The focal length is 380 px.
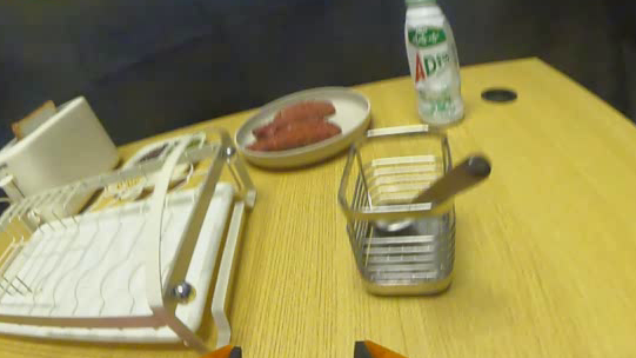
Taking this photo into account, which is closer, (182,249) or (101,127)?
(182,249)

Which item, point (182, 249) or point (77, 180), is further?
point (77, 180)

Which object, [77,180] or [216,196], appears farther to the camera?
[77,180]

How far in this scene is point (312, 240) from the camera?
0.346 meters

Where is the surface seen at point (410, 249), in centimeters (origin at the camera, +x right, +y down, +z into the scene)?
(7.1, 6.0, 28.3)

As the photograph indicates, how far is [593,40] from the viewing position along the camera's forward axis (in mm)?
584

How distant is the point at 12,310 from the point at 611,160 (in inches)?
28.13

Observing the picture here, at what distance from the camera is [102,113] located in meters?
0.744

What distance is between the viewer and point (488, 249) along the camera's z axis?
277 mm

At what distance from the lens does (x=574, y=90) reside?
505 mm

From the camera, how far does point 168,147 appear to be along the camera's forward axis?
63.5 centimetres

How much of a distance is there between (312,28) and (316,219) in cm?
43.9

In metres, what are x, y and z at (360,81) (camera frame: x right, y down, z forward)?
(0.079, -0.206, 0.690)

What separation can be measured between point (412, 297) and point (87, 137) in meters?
0.609

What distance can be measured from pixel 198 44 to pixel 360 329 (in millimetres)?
638

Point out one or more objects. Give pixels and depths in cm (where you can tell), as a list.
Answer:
- white dish rack (100,267): 37.0 cm
- wire basket (399,226)
- spoon (446,187)
- wooden table (593,291): 20.6 cm

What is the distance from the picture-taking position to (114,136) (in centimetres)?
77.8

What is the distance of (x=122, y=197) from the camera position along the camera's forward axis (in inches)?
20.57
